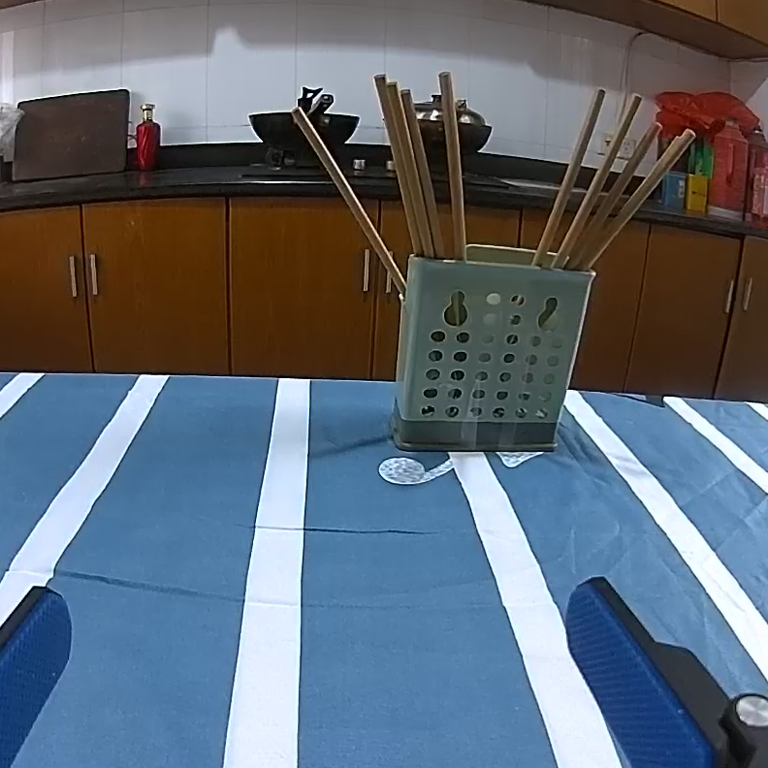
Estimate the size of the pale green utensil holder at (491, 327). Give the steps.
Actual span ≈ 15.7 cm
Edges: (478, 450), (503, 247)
Span in pixels = √((503 − 478)² + (450 − 247)²) = 205 px
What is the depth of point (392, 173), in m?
1.534
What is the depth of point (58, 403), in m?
0.492
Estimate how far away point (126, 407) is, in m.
0.489
